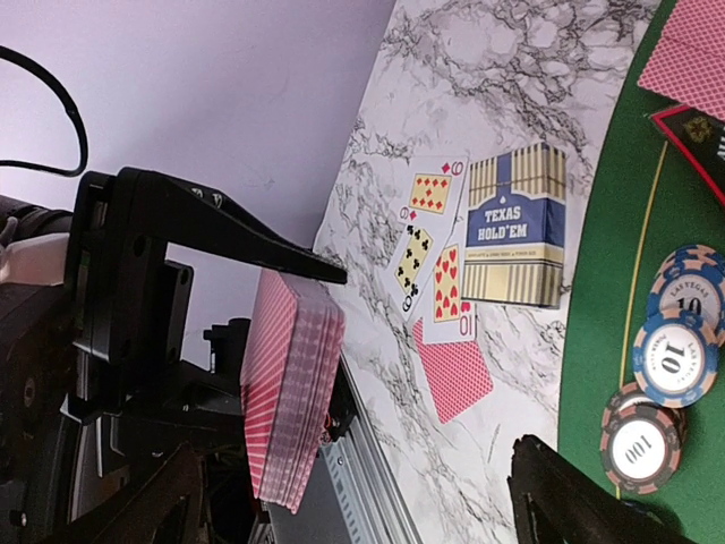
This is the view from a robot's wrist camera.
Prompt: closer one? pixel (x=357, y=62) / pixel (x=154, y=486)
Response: Pixel (x=154, y=486).

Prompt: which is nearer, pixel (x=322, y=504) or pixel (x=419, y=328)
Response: Pixel (x=419, y=328).

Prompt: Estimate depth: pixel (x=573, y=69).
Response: 18.8 cm.

